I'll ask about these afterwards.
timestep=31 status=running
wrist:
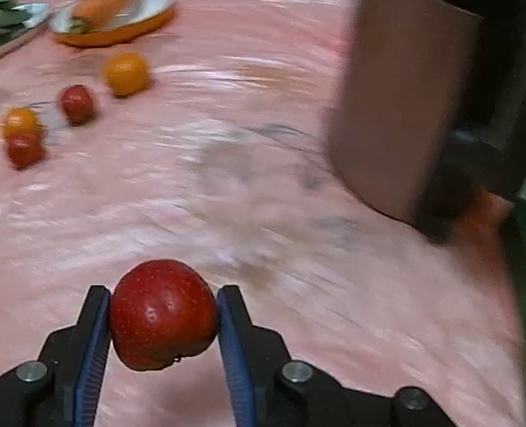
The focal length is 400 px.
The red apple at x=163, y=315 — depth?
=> Looks like 9.9 cm.
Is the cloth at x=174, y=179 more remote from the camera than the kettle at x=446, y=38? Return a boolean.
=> true
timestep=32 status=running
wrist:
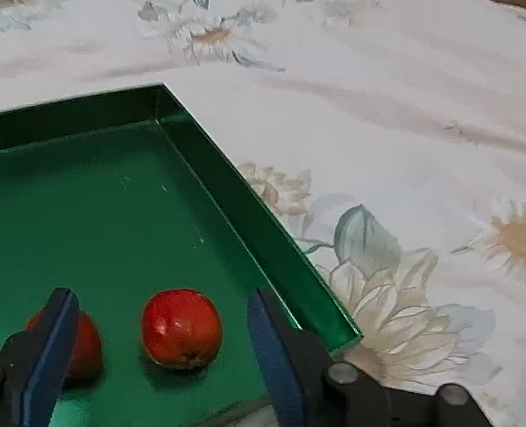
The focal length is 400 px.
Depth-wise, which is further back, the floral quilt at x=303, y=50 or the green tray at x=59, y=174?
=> the floral quilt
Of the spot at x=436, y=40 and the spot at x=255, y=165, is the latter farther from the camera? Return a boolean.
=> false
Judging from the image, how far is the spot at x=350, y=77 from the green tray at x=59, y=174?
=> The distance is about 29.0 cm.
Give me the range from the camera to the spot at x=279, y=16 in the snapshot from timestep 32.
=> It's roughly 44.6 cm from the lens.
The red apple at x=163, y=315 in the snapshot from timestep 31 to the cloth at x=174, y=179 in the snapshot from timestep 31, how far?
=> Roughly 18.2 cm.
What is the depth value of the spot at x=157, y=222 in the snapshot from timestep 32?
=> Estimated at 22.1 cm.
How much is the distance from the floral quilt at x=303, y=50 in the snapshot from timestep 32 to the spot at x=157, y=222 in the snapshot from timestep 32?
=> 27.8 cm or so.
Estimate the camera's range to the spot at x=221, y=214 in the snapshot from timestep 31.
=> It's about 25.2 cm away.
